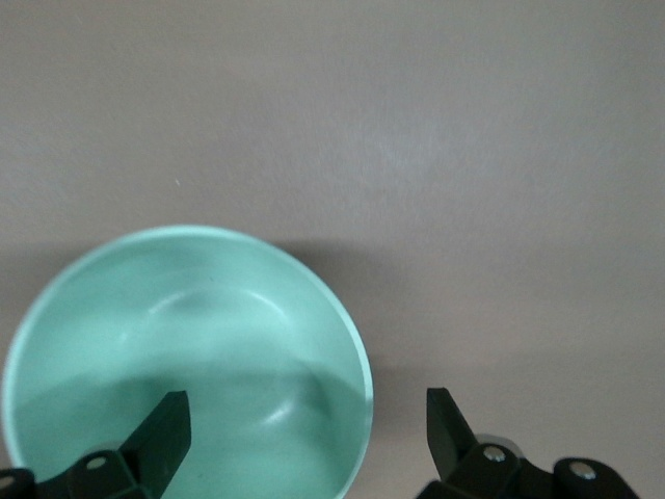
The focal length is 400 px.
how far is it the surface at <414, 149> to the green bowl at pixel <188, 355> I'd say 14.8 cm.
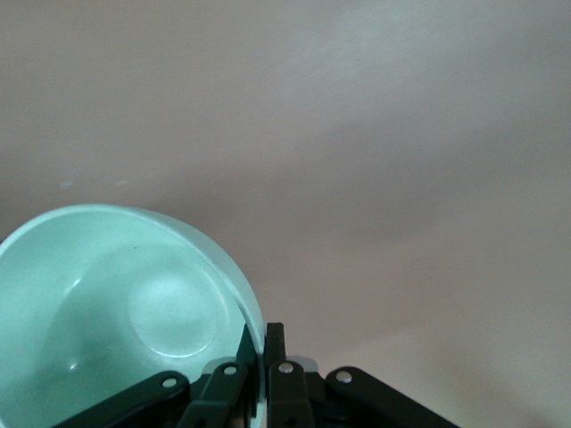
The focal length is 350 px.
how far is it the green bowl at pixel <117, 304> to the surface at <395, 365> I'd say 35.6 cm.
